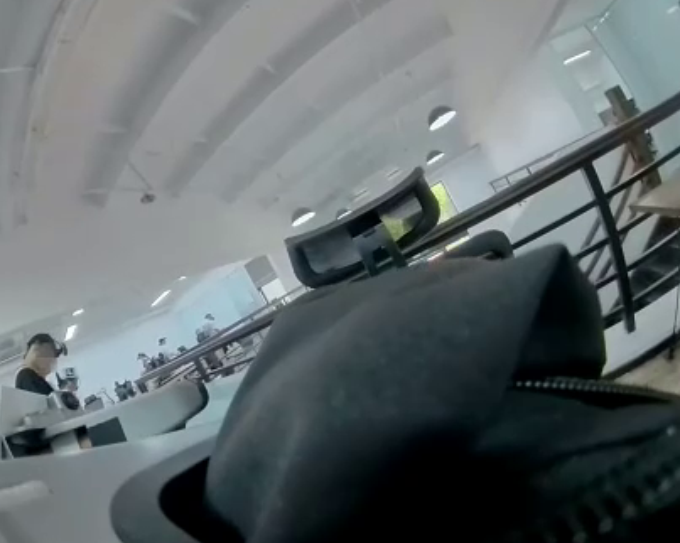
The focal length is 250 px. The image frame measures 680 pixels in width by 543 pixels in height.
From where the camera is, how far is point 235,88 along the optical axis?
9.023 feet

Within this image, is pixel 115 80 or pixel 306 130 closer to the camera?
pixel 115 80

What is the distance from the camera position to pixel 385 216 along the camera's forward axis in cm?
45.7

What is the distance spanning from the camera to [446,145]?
654.9 cm

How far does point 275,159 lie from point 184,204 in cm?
193.8

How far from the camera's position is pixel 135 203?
320.5cm

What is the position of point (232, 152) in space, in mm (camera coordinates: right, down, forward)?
(-1752, -2048, 3870)

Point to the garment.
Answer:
[432,425]

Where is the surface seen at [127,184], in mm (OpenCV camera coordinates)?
(-3135, -1396, 2964)

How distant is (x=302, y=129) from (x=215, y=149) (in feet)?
5.220

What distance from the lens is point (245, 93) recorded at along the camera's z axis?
2.935 metres

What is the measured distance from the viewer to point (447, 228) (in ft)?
3.737

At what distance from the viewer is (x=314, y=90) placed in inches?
138.93

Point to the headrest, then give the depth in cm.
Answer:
[365, 240], 41.7 cm

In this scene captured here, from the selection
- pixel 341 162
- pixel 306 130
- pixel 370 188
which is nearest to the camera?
pixel 306 130

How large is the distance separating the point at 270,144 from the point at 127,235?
2.861m

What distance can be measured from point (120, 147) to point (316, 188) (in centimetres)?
449.5

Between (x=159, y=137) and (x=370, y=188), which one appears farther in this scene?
(x=370, y=188)

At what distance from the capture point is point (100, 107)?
1.650 m
